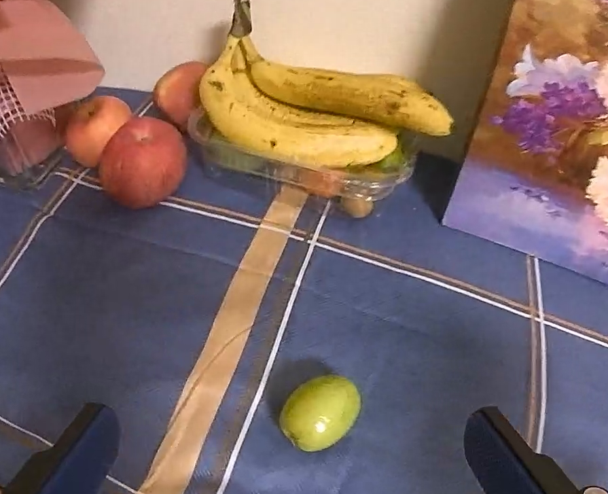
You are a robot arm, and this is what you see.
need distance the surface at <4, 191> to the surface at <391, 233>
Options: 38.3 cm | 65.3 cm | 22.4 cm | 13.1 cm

38.3 cm

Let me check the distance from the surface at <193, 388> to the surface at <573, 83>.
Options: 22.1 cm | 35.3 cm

35.3 cm

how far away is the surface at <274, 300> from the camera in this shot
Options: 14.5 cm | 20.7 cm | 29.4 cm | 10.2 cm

29.4 cm

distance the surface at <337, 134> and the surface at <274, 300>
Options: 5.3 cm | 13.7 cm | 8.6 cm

13.7 cm

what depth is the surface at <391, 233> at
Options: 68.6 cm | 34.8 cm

34.8 cm

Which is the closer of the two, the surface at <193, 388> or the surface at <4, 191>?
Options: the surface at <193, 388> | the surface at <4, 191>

the surface at <193, 388>

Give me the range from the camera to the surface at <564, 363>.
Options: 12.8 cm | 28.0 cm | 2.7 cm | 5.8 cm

28.0 cm

